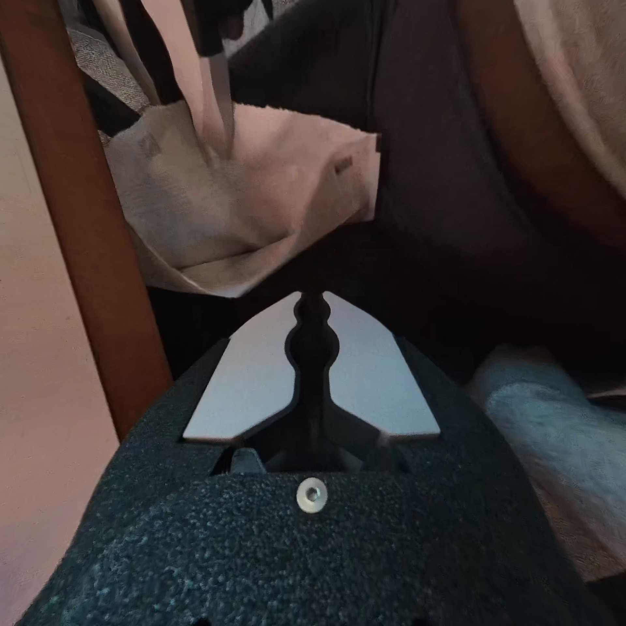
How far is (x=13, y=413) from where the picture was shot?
0.351 ft

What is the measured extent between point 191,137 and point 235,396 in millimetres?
157

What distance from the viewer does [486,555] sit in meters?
0.042

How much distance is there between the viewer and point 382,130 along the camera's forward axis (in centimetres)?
16.2

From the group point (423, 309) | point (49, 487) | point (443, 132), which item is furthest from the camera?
point (423, 309)

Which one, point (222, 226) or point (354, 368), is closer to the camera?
point (354, 368)

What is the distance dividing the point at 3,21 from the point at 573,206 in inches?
9.54

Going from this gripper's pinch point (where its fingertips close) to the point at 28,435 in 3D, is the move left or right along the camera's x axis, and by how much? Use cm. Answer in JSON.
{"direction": "left", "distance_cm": 11.5}

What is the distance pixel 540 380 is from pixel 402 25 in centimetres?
20.1

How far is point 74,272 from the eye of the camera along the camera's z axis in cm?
10.4

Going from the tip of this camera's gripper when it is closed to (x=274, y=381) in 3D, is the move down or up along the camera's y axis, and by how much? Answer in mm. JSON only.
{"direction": "down", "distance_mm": 29}

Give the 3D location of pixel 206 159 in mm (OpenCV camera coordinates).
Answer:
(-63, -91, 157)

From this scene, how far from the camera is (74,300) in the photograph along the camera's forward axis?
0.101 meters

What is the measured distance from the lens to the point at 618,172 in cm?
9.3

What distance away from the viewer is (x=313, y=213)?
0.152m

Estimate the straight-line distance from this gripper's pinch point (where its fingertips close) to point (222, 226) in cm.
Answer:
6.9

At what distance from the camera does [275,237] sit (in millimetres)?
154

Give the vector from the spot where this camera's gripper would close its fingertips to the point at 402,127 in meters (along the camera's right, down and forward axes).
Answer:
(0.051, -0.096, 0.005)

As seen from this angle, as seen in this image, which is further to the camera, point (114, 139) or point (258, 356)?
point (114, 139)

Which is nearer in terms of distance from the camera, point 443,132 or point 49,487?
point 49,487

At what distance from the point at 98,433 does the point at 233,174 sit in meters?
0.146

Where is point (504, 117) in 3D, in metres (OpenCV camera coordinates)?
(0.082, -0.083, 0.112)

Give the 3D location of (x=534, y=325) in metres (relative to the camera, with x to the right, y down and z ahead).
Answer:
(0.130, 0.007, 0.155)

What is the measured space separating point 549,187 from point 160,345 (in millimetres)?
189

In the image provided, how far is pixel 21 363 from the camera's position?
0.104 meters

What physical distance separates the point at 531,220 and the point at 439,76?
0.274 ft

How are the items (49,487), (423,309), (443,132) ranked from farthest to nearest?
1. (423,309)
2. (443,132)
3. (49,487)
